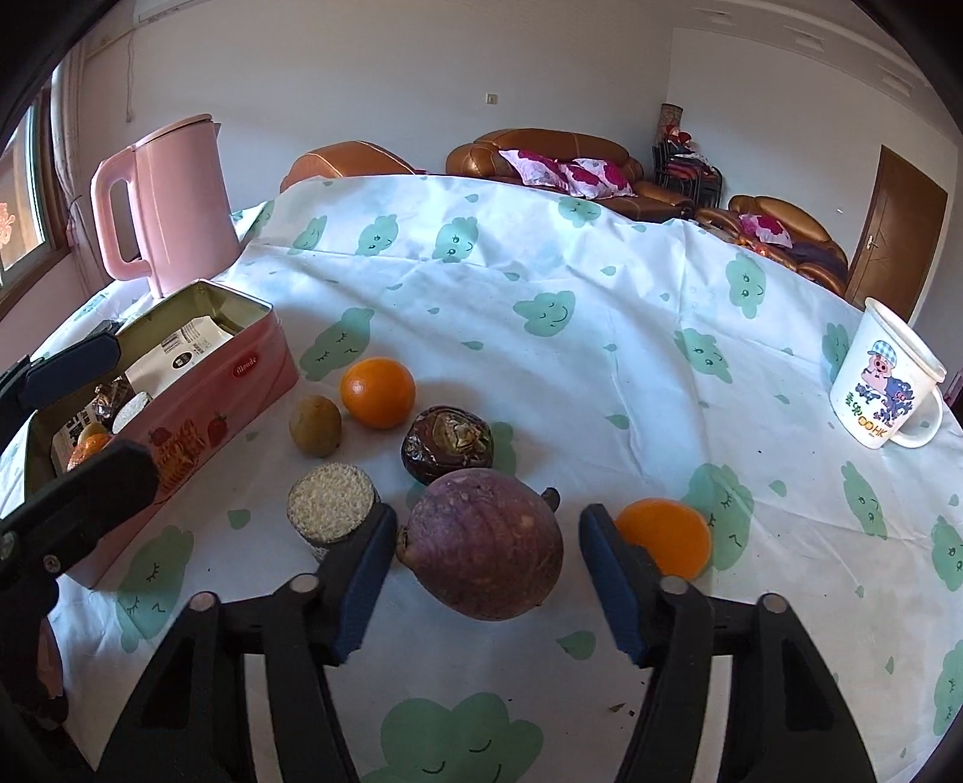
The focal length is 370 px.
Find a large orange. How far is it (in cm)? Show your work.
Pixel: (376, 387)
Edge pixels: (377, 357), (377, 429)
Apparent span = 429 - 357 = 72 px
True span ≈ 3.4 cm
Distance = focal length × true span / apparent span = 370 × 3.4 / 72 = 17.5 cm
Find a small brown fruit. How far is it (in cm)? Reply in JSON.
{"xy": [316, 420], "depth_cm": 15.4}
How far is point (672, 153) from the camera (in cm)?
278.6
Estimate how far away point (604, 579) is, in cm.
8.9
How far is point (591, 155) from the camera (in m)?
2.476
